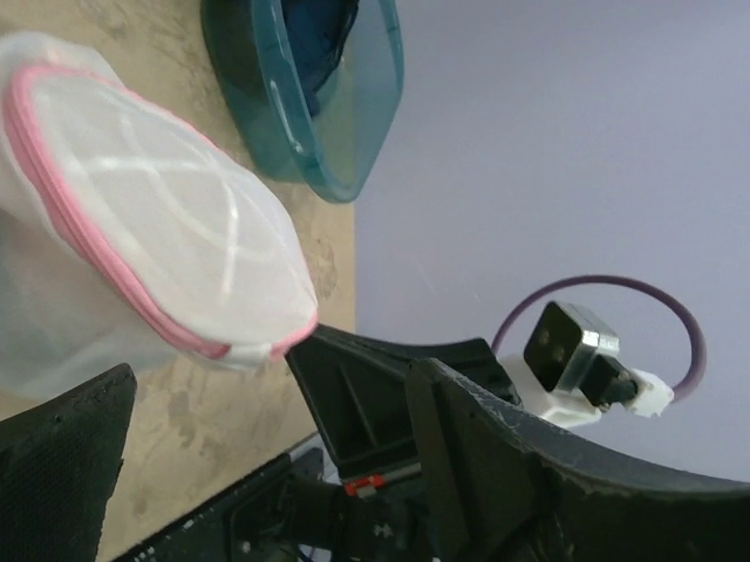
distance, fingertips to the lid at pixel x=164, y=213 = 7.3 centimetres
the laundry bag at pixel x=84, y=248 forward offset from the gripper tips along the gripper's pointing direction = 3.5 centimetres
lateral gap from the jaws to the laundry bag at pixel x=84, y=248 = left 6.2 centimetres
